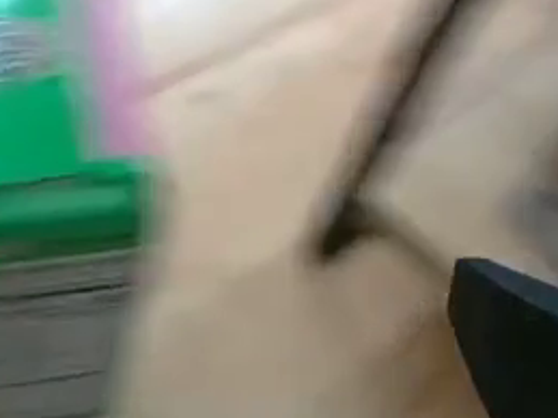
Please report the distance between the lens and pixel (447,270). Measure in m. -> ~0.226 m
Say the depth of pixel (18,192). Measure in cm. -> ~11.3 cm
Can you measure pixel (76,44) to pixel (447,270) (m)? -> ~0.139 m
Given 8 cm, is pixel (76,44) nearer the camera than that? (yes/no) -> no
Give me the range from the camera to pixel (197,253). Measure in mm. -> ~260 mm
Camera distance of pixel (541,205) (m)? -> ~0.230 m
